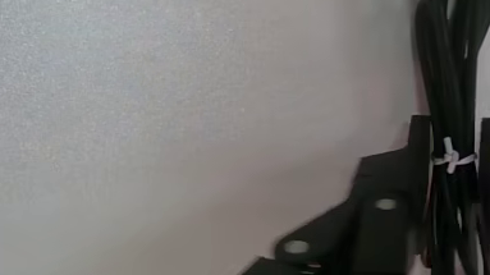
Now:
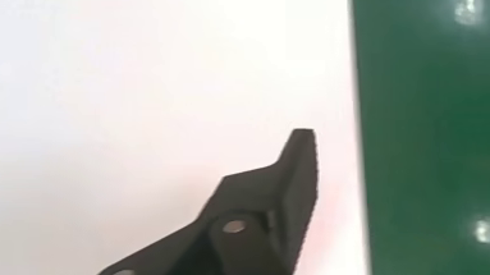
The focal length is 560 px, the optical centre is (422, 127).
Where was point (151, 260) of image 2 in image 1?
on the gripper
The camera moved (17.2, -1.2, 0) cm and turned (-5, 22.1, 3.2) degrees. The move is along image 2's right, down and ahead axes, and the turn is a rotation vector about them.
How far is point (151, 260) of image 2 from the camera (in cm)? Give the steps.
In image 1: it moves with the camera, so can't triangulate
Depth ~ 9.9 cm
